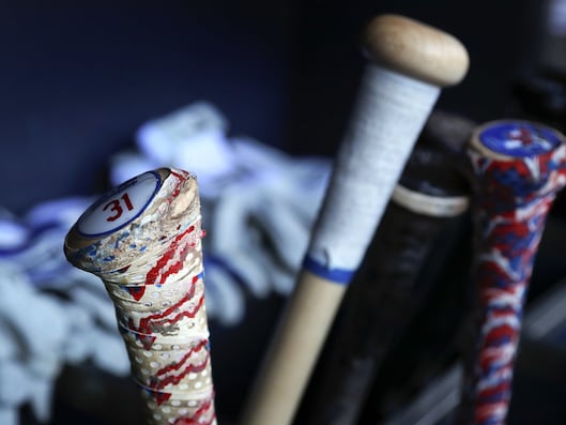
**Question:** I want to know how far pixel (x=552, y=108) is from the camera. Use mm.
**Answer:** Roughly 708 mm.

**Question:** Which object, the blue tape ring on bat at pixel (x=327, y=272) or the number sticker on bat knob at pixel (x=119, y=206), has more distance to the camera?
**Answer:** The blue tape ring on bat.

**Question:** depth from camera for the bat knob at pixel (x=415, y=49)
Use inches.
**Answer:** Roughly 21.1 in.

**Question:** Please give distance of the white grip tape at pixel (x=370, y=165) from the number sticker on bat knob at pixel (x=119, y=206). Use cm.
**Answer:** Roughly 15.1 cm.

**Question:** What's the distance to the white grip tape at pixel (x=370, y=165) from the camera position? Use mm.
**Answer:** Roughly 569 mm.

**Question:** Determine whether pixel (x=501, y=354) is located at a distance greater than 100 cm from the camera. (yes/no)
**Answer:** No.

